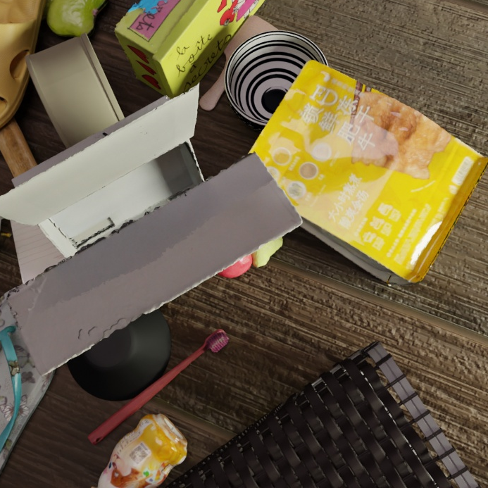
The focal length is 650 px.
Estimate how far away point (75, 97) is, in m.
0.715
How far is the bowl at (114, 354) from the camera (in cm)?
71.7
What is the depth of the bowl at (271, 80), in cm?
76.5
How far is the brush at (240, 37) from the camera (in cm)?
80.8
